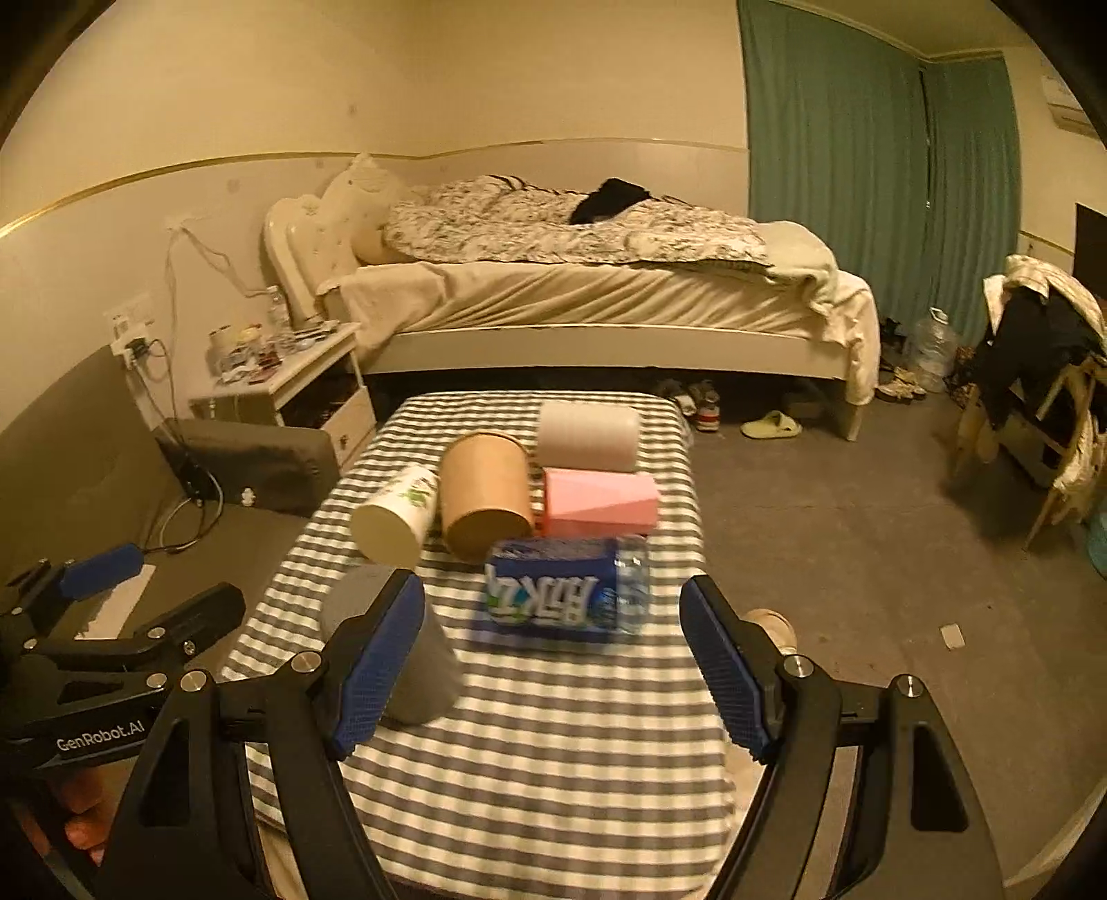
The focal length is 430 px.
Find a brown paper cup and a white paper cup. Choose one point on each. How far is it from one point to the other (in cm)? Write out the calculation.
Brown paper cup: at (482, 473), depth: about 33.9 cm
White paper cup: at (389, 526), depth: about 33.0 cm
Offset in the image plane: about 8.9 cm
Depth offset = 33.9 - 33.0 = 0.9 cm
Distance = sqrt(offset in the image plane^2 + depth offset^2) = sqrt(8.9^2 + 0.9^2) = 8.9 cm
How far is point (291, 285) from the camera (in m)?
1.193
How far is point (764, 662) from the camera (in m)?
0.071
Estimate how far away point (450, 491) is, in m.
0.345
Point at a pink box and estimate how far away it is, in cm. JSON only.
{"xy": [586, 504], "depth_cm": 33.9}
